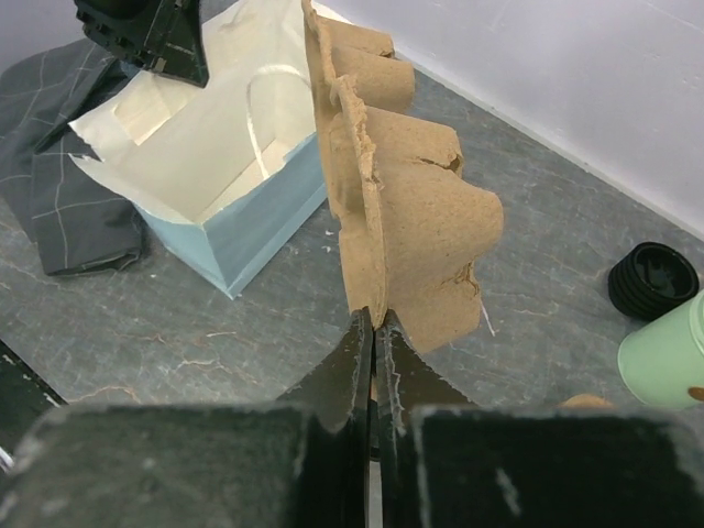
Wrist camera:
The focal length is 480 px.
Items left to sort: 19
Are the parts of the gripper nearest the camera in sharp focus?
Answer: No, the nearest parts at the bottom of the photo look blurry.
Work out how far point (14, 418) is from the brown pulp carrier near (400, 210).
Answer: It's about 56.2 cm.
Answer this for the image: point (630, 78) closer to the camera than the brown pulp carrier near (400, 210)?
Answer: no
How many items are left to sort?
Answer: 19 items
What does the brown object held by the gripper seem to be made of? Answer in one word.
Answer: Cardboard
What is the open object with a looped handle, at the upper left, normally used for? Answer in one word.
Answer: Carrying
